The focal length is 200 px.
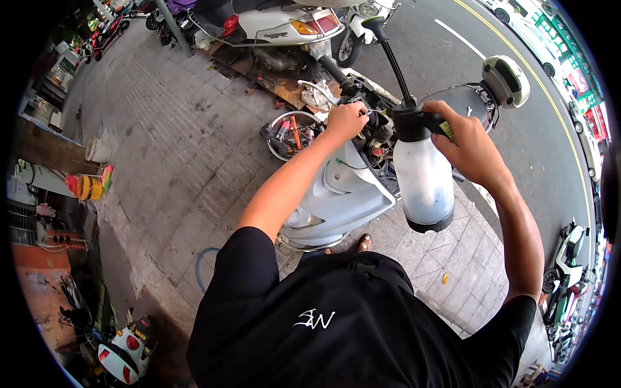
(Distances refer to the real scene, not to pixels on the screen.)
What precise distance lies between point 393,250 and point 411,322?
49.75 inches

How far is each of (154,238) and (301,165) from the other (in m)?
1.705

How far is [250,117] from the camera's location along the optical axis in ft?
4.871

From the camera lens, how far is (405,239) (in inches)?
55.98

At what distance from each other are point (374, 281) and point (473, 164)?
25.6cm

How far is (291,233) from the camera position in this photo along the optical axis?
34.32 inches

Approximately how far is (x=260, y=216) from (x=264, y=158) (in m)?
1.290

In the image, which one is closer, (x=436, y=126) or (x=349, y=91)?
(x=436, y=126)

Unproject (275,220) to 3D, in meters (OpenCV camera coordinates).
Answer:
(-0.068, 0.049, 0.348)

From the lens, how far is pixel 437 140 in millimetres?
239

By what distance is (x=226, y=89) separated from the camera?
1524 millimetres

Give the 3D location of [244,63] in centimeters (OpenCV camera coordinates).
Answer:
(-58.6, -111.5, 136.7)

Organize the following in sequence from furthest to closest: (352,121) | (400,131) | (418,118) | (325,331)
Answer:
1. (352,121)
2. (400,131)
3. (418,118)
4. (325,331)

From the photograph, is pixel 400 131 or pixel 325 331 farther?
pixel 400 131

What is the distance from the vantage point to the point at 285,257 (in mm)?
1344

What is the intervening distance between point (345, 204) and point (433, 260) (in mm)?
1298

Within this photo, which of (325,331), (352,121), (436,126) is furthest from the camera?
(352,121)

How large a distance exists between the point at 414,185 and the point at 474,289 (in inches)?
82.13

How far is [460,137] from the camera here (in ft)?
0.641

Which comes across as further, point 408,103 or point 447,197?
point 447,197

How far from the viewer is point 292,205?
1.242 feet

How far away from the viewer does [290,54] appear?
3.748ft

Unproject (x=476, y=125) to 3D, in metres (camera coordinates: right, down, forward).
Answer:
(0.213, -0.088, 0.183)
